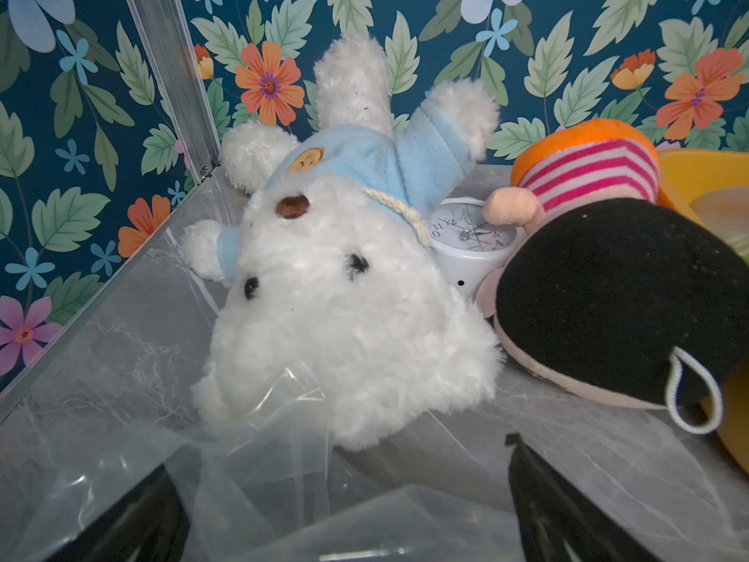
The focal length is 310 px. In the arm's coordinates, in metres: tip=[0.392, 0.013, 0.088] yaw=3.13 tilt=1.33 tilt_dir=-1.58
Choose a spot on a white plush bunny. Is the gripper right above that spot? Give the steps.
White plush bunny: pixel (339, 291)
Spot straight below the gripper: (362, 533)
Error right in the image: about -0.009 m
Error up in the image: about 0.056 m
Image right, in the arm's axes = (cos(yaw), sin(yaw)) = (cos(3.13), sin(3.13)) = (-1.000, 0.012)
Image up, in the arm's axes = (-sin(yaw), cos(yaw)) = (-0.012, -1.000)
Move = error right * image right + error up * image up = -0.009 * (-1.000, 0.012) + 0.056 * (-0.012, -1.000) = (0.008, -0.056) m
Goal = tip + move = (0.392, 0.013) + (0.008, -0.056) = (0.400, -0.043) m
Distance to move = sqrt(0.008^2 + (-0.056)^2) = 0.057 m
Lined up (within 0.02 m)? 0.057 >= 0.02, so no
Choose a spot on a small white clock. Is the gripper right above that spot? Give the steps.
Small white clock: pixel (469, 238)
Spot straight below the gripper: (362, 533)
Error right in the image: about 0.079 m
Error up in the image: about 0.154 m
Image right, in the arm's axes = (cos(yaw), sin(yaw)) = (cos(3.13), sin(3.13)) = (-1.000, 0.012)
Image up, in the arm's axes = (-sin(yaw), cos(yaw)) = (-0.012, -1.000)
Move = error right * image right + error up * image up = 0.079 * (-1.000, 0.012) + 0.154 * (-0.012, -1.000) = (-0.081, -0.153) m
Goal = tip + move = (0.392, 0.013) + (-0.081, -0.153) = (0.311, -0.140) m
Distance to move = sqrt((-0.081)^2 + (-0.153)^2) = 0.173 m
Lined up (within 0.02 m)? 0.173 >= 0.02, so no
